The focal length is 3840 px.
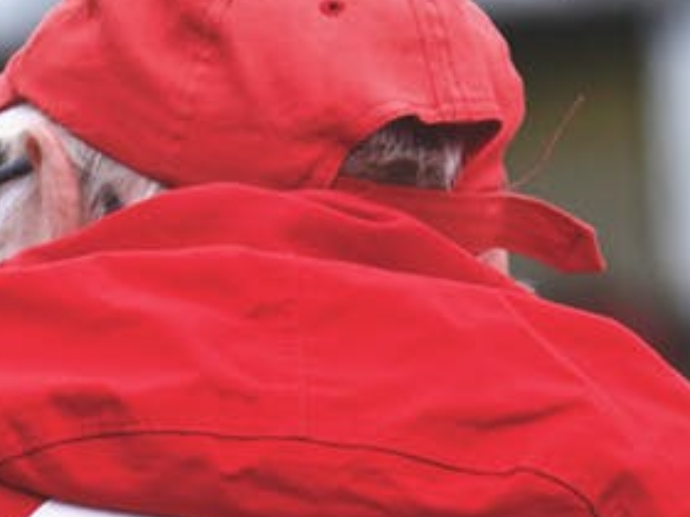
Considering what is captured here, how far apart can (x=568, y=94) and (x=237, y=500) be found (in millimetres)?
8323

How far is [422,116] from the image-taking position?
1855 mm

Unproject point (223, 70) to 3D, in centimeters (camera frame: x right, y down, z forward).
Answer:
(-6, -9, 186)

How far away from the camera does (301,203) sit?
180 cm

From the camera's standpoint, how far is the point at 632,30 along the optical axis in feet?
33.3

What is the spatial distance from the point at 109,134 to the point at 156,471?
21 centimetres

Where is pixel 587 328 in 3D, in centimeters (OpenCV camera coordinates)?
(12, 3, 186)

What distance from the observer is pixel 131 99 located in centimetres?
188

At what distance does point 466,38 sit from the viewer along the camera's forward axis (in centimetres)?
189

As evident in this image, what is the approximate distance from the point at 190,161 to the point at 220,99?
0.03 metres

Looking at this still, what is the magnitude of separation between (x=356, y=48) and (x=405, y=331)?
0.16 metres

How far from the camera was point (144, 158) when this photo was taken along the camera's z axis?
1870 mm

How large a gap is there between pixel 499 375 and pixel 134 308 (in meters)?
0.17

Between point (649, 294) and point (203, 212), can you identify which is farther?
point (649, 294)

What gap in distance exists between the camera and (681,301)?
10.3 meters

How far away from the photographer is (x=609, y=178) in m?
10.3

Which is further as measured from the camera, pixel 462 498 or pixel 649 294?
pixel 649 294

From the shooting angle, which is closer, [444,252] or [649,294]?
[444,252]

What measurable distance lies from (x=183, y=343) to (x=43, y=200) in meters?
0.22

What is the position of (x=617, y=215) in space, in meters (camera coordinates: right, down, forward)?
(0.72, -0.11, 10.31)

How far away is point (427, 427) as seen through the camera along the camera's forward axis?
5.72 ft
